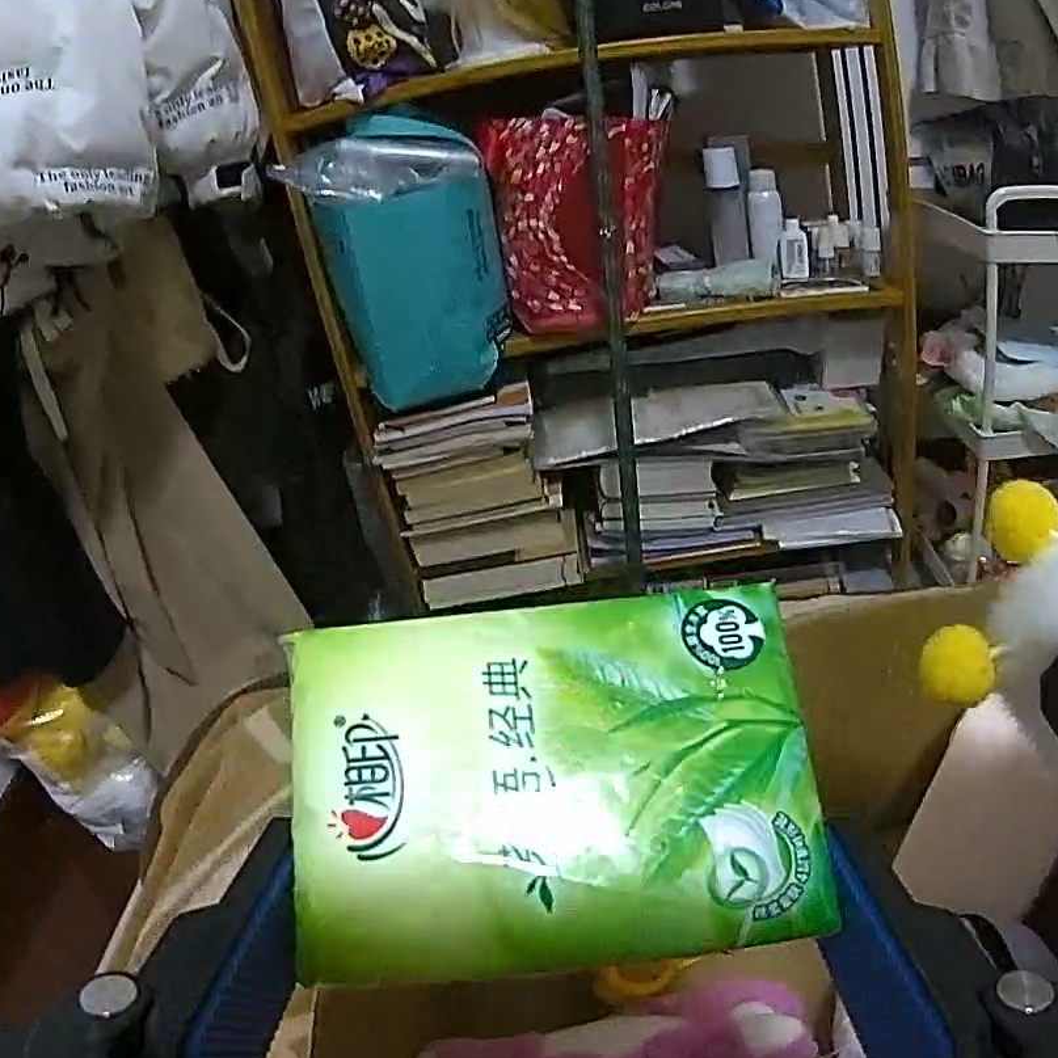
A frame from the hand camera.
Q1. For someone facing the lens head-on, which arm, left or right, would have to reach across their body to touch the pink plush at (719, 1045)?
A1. Right

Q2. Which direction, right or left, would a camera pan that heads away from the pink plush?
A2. Left

